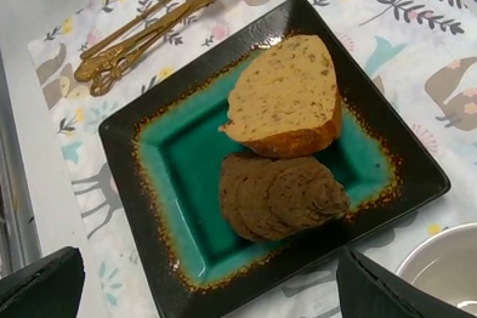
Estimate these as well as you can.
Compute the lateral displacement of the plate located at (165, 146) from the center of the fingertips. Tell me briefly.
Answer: Should be 48 millimetres to the left.
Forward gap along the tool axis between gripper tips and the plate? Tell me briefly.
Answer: 207 millimetres or so.
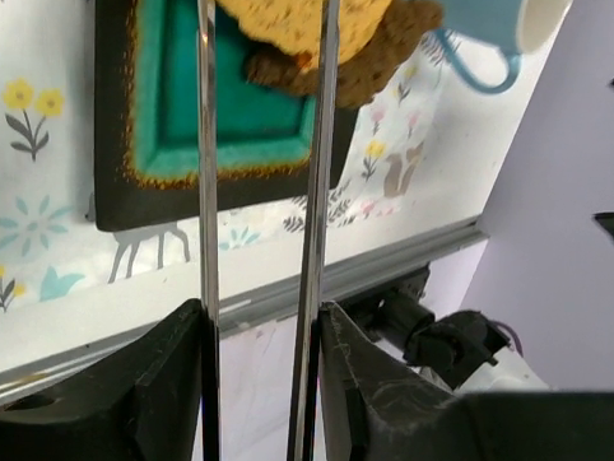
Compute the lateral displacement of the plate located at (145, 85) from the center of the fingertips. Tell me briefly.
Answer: Should be 67 millimetres to the left.
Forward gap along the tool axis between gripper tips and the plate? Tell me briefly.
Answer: 157 millimetres or so.
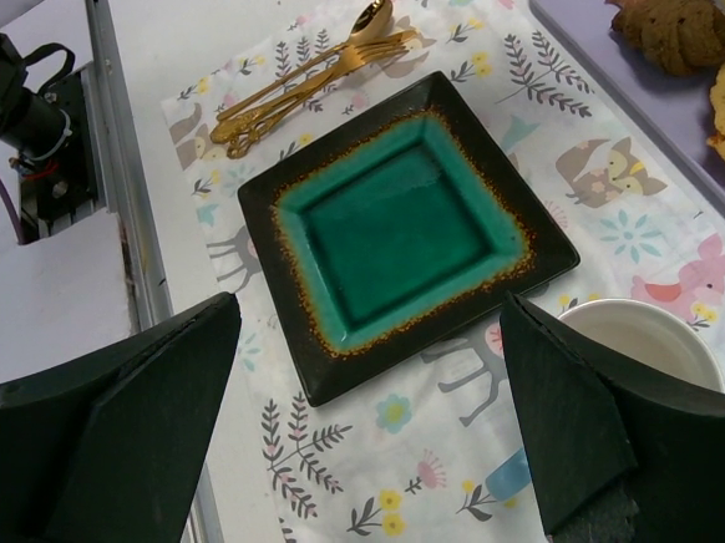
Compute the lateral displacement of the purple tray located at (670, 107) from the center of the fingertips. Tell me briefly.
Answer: Should be 213 millimetres to the right.
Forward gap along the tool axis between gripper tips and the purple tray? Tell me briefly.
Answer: 229 millimetres or so.
